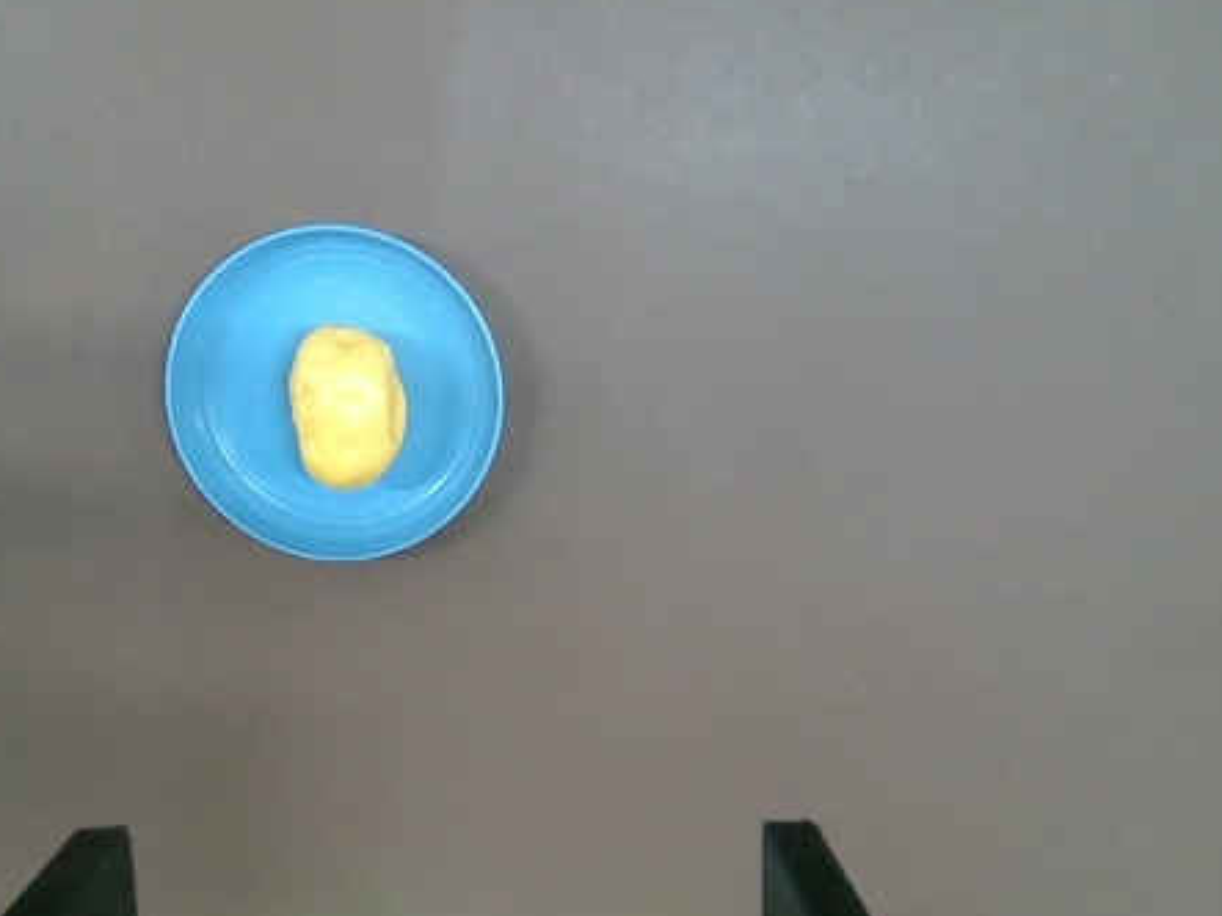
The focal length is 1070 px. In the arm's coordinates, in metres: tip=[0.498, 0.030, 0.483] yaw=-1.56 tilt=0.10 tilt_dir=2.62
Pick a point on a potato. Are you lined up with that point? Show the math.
Potato: at (348, 406)
Spot straight below the gripper: (536, 389)
Error right in the image ≈ -0.101 m
Error up in the image ≈ -0.001 m
Image right, in the arm's axes = (cos(yaw), sin(yaw)) = (cos(-1.56), sin(-1.56)) = (0.011, -1.000)
Image up, in the arm's axes = (-sin(yaw), cos(yaw)) = (1.000, 0.011)
Move = error right * image right + error up * image up = -0.101 * (0.011, -1.000) + (-0.001) * (1.000, 0.011) = (-0.002, 0.101) m
New position = tip + move = (0.498, 0.030) + (-0.002, 0.101) = (0.496, 0.131) m
Length of the move = sqrt((-0.002)^2 + 0.101^2) = 0.101 m
Lined up (within 0.02 m)? 0.101 >= 0.02, so no
